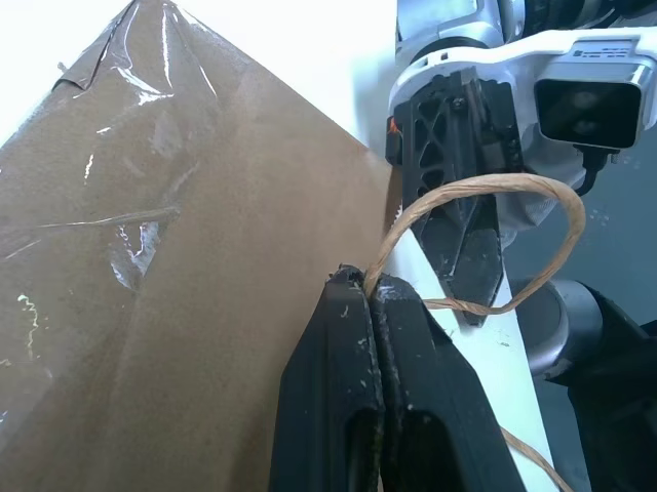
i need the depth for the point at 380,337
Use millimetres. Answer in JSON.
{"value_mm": 68}
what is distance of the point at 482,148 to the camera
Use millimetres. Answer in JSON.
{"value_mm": 142}
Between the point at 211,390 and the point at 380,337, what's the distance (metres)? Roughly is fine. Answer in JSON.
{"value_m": 0.05}
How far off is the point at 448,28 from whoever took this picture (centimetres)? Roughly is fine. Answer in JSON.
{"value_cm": 19}
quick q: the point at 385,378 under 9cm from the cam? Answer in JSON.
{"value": true}
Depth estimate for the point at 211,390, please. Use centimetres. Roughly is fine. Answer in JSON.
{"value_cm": 9}
